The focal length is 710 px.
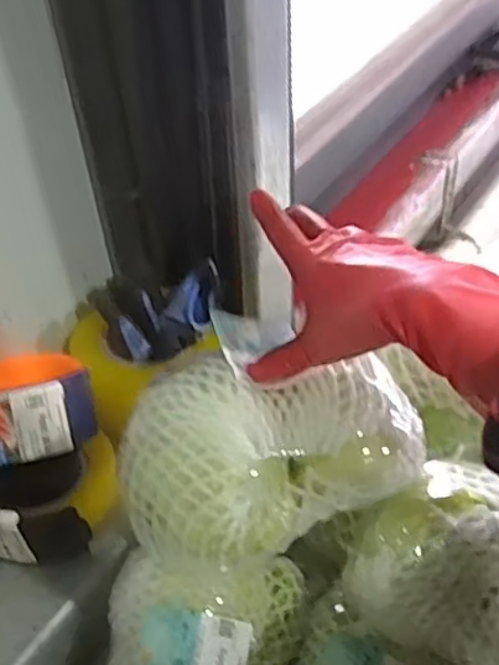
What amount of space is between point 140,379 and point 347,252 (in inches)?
8.54

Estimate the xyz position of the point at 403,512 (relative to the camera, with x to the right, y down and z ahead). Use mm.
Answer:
(94, 112, 432)

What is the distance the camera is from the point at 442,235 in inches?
39.74

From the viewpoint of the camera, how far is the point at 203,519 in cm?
41.5

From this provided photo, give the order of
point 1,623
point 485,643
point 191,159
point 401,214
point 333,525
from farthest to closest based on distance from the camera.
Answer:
point 401,214 > point 191,159 > point 333,525 > point 1,623 > point 485,643

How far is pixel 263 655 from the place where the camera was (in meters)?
0.47

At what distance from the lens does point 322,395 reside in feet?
1.45

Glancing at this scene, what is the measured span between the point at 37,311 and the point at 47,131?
0.459ft

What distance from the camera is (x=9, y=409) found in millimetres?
510

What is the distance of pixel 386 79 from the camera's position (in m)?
0.89

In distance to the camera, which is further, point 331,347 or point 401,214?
point 401,214

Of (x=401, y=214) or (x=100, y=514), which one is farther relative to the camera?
(x=401, y=214)

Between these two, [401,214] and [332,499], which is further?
[401,214]

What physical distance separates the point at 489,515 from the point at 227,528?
0.520 ft

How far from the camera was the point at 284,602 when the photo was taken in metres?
0.49

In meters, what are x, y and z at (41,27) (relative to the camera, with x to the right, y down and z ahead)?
(-0.150, -0.210, 0.551)

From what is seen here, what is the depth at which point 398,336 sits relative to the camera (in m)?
0.39

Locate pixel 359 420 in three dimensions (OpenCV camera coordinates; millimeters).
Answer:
(65, 54, 426)

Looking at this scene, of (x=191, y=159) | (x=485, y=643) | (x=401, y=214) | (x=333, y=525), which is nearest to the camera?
(x=485, y=643)

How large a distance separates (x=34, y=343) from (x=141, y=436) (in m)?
0.21

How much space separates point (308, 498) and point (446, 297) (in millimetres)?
146

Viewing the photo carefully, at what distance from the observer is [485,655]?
1.331 ft

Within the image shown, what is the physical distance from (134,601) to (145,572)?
0.070ft
